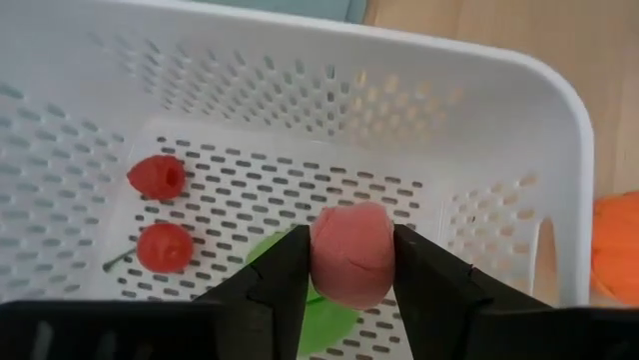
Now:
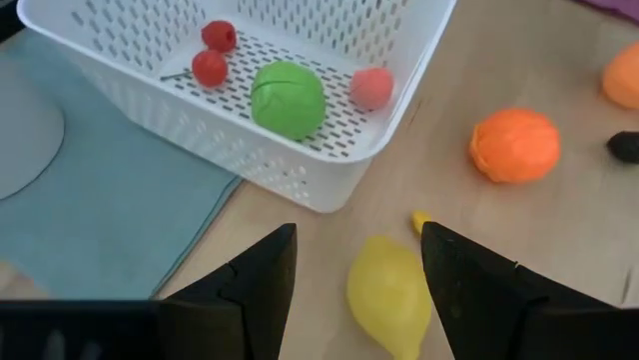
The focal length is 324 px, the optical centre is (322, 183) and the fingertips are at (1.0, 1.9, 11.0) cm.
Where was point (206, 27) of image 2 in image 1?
[132, 170]
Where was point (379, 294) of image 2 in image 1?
out of view
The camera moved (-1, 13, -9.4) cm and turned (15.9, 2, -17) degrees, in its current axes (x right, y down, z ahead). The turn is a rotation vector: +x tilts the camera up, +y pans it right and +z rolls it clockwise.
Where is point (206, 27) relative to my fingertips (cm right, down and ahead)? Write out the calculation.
In image 1: (132, 170)
Lens distortion: small
Without the rotation = (132, 170) rotated by (-15.9, -2, 17) degrees = (115, 202)
Shift in y = 202 - 27 = 175 px
Pixels from centre = 202 - 183 = 19 px
Depth = (focal length * move down - pixels from centre * move ahead) / shift = (324 * 13 - 19 * (-9.4)) / 175 = (4212 - (-178.6)) / 175 = 4390.6 / 175 = 25.1 cm
Right of the camera: about -9.1 cm
Down from the camera: about -12.2 cm
From the fingertips = (right, down, depth) - fingertips = (-9.1, -12.2, 25.1) - (1.0, 1.9, 11.0) = (-10.1, -14.1, 14.1) cm
Would the fingertips close on that exact spot? no
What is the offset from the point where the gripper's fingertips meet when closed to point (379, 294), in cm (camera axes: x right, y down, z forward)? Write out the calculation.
In image 1: out of view, so can't triangulate
Depth: about 15.2 cm
Right of the camera = (x - centre x) * depth / focal length = (379 - 322) * 15.2 / 324 = 2.7 cm
Down from the camera = (y - centre y) * depth / focal length = (294 - 183) * 15.2 / 324 = 5.2 cm
From the fingertips = (right, down, depth) - fingertips = (2.7, 5.2, 15.2) - (1.0, 1.9, 11.0) = (1.7, 3.3, 4.2) cm
Would the fingertips close on that exact spot? no
